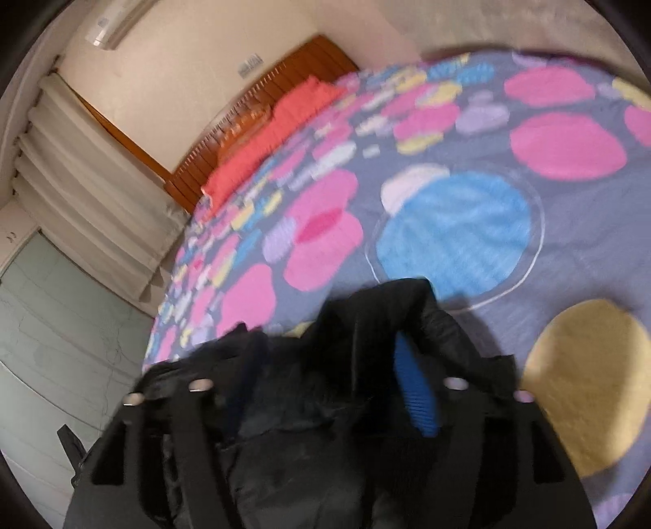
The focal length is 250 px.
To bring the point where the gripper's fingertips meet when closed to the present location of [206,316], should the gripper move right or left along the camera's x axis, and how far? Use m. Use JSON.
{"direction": "left", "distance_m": 0.248}

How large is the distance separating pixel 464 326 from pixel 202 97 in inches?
68.04

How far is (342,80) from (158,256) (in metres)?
1.791

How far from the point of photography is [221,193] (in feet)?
3.570

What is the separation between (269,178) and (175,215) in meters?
1.213

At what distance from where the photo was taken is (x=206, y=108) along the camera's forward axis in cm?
116.6

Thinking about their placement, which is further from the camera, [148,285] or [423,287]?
[148,285]

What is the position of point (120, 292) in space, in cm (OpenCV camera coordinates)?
(-201.3, 17.9, 177.3)

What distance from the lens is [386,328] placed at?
126 mm

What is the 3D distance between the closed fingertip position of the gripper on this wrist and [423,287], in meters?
0.060

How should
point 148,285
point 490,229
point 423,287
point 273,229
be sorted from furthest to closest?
point 148,285
point 273,229
point 490,229
point 423,287

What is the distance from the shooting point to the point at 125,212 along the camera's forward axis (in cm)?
134.2

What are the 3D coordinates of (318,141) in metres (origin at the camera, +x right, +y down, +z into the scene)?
(-0.029, -0.342, 0.583)

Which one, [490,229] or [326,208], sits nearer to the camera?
[490,229]

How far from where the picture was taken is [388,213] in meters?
0.248

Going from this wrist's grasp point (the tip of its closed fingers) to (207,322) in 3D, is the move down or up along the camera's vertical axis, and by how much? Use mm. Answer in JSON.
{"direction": "down", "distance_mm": 57}

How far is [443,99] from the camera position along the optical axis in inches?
12.20

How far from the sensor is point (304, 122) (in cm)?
89.9

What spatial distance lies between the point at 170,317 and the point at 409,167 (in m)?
0.791

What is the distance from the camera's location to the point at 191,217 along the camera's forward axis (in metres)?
1.541

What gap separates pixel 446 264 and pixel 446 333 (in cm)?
8.0

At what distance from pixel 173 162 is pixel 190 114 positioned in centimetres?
35.7

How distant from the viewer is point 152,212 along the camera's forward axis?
142.2 centimetres

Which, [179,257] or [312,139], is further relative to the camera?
[179,257]

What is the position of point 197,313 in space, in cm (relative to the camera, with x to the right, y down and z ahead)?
(-29.6, 9.0, 49.8)

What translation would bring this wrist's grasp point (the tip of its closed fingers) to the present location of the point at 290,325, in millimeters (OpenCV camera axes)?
(-43, 19, 133)

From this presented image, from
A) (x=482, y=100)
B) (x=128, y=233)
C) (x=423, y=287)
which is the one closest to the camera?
(x=423, y=287)
